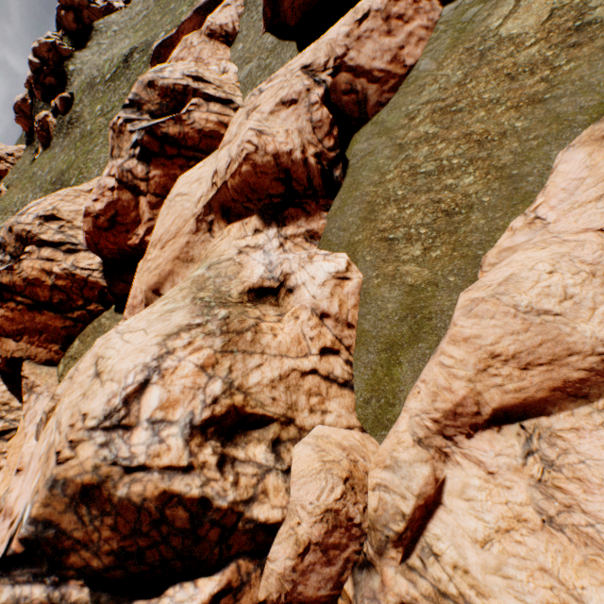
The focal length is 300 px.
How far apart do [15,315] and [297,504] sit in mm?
28783

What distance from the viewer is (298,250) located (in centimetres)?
1303

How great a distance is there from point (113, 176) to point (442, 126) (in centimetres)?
2154

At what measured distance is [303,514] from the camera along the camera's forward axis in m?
7.25

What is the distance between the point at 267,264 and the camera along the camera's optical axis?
41.1 ft

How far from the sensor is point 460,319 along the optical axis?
24.3 feet

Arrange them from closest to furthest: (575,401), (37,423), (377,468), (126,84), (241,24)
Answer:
(575,401), (377,468), (37,423), (241,24), (126,84)

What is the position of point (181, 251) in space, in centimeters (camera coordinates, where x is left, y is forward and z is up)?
(667, 1675, 280)

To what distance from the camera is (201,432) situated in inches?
311

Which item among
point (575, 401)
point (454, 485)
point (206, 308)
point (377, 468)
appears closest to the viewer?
point (575, 401)

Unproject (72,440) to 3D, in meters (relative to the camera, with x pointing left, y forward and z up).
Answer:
(5.73, 7.53, -3.45)

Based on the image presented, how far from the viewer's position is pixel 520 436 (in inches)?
250

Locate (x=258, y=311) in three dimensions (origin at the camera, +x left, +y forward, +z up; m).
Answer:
(1.61, 11.08, -0.36)

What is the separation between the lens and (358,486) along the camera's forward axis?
7.43m

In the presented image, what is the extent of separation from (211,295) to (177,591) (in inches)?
317

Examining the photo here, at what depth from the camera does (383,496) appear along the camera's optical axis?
7.00 meters

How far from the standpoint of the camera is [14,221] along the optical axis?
84.2ft

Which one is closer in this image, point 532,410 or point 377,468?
point 532,410

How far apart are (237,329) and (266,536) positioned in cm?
545

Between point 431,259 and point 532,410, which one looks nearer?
point 532,410

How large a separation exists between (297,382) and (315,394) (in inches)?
27.7

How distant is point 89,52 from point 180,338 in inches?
2841

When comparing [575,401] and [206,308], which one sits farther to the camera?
[206,308]
